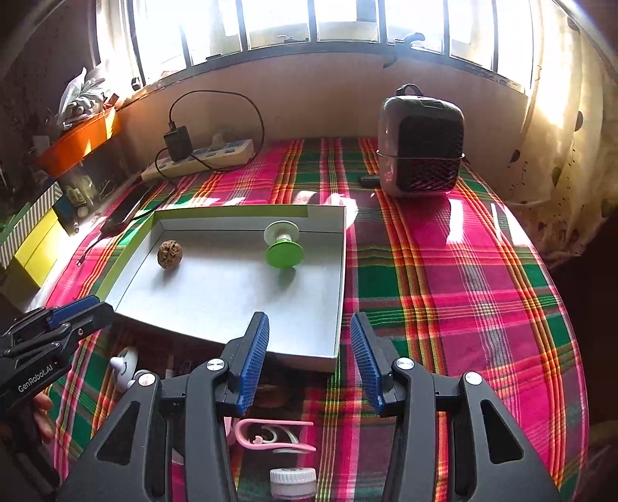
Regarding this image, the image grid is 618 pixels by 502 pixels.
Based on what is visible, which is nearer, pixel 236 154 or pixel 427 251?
pixel 427 251

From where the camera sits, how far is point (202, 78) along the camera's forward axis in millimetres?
365

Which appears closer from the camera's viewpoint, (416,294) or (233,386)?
(233,386)

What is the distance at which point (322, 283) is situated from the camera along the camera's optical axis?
0.206 meters

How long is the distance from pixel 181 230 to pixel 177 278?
3.27 inches

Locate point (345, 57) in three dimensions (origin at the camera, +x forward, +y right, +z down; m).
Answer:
(0.330, 0.074, -0.388)

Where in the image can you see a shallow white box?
(340, 270)

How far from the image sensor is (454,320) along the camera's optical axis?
16.7cm

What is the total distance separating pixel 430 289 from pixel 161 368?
0.805ft

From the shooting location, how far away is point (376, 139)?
44.6cm

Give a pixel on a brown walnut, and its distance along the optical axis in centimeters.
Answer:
[169, 254], 21.8 centimeters

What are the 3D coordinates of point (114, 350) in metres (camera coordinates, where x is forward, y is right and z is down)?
(0.166, -0.192, 0.091)

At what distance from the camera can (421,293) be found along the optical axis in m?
0.191

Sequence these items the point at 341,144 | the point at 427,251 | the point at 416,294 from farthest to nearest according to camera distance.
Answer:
the point at 341,144 > the point at 427,251 > the point at 416,294

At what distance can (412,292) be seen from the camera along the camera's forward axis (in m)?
0.193

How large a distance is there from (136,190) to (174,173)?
9.1 centimetres

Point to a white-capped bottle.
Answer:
(292, 481)

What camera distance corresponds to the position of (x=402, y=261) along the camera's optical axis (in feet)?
0.711

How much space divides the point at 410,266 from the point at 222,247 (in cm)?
19.4

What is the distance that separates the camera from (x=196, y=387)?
0.206ft

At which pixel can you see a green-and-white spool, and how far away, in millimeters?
(283, 243), 197 millimeters

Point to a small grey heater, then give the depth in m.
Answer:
(421, 149), 0.227 m

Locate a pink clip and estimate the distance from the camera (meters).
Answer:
[270, 435], 0.116 meters
